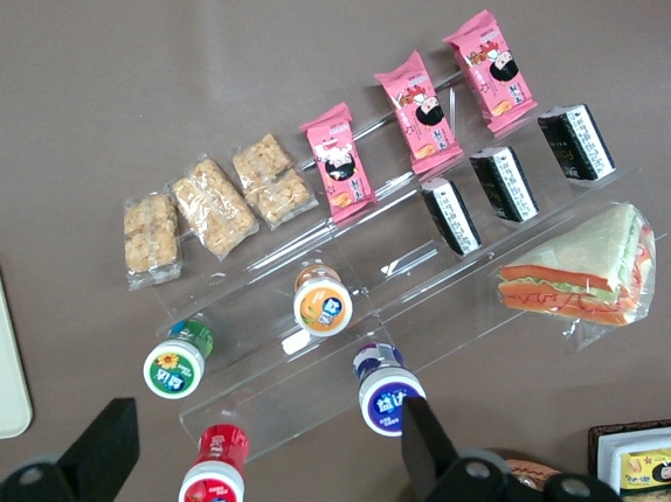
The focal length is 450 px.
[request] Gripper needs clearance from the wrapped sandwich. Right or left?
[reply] left
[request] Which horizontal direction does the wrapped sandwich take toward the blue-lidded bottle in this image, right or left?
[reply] left
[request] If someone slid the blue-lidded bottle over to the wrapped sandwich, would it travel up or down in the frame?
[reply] up
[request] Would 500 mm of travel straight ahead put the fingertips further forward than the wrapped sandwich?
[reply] yes
